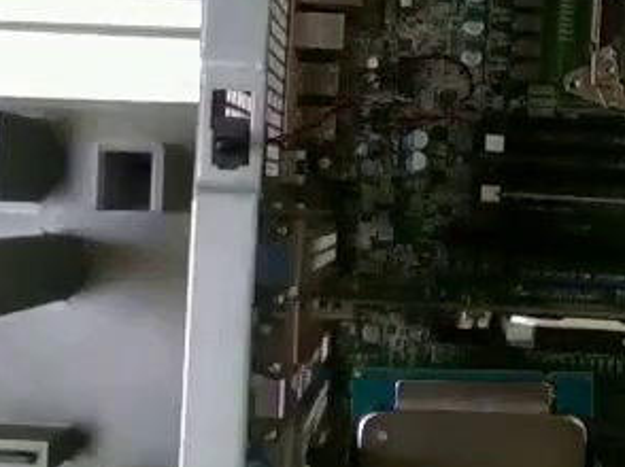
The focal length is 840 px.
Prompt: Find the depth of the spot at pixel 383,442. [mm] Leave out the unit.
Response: 156

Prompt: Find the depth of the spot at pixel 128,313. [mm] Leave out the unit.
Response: 391

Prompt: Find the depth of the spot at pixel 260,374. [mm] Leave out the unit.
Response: 251

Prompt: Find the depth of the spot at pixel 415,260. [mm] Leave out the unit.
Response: 357

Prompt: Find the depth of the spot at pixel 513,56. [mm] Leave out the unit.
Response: 345

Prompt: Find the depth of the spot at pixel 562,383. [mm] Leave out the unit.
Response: 160

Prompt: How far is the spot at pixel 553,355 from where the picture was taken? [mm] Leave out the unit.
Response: 349

